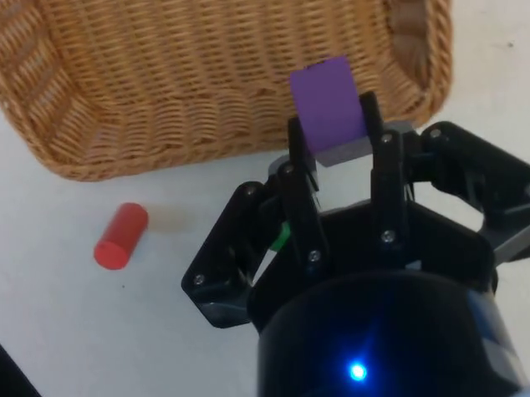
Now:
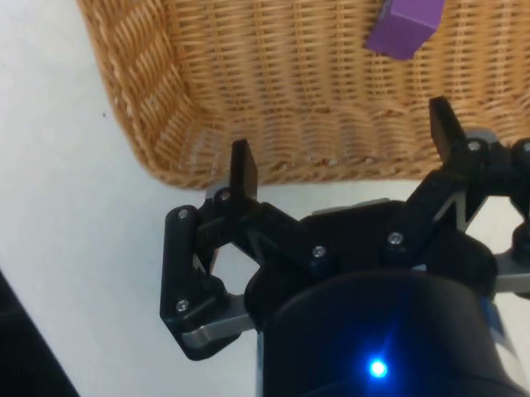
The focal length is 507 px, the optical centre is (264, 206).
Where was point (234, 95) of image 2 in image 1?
[122, 90]
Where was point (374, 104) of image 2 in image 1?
[248, 84]
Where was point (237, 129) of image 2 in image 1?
[131, 121]
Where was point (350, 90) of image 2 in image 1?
[224, 74]
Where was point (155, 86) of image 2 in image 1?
[44, 88]
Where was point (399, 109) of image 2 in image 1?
[271, 88]
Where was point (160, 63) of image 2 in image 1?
[46, 67]
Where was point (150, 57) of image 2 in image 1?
[35, 62]
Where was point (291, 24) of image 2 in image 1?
[156, 18]
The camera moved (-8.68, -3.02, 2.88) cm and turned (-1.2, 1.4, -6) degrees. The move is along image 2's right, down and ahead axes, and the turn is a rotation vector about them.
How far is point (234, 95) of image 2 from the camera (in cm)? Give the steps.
Match in image 1: (122, 90)
Lens distortion: small
With the camera's turn undone = (122, 90) rotated by (1.2, -1.4, 6) degrees = (121, 63)
Disparity in x = 121 - 234 = -113 px
Pixels from centre = 121 - 264 = -143 px
Depth = (focal length × move right - pixels from centre × move ahead) / disparity = (507 × (-8.68) - (-143) × 2.88) / (-113) = (-4400.76 - (-411.84)) / (-113) = -3988.92 / (-113) = 35.3 cm
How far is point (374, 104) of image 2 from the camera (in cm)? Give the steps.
Match in image 1: (248, 84)
Lens distortion: small
With the camera's turn undone = (248, 84) rotated by (1.2, -1.4, 6) degrees = (249, 71)
Disparity in x = 249 - 374 = -125 px
Pixels from centre = 249 - 264 = -15 px
Depth = (focal length × move right - pixels from centre × move ahead) / disparity = (507 × (-8.68) - (-15) × 2.88) / (-125) = (-4400.76 - (-43.2)) / (-125) = -4357.56 / (-125) = 34.9 cm
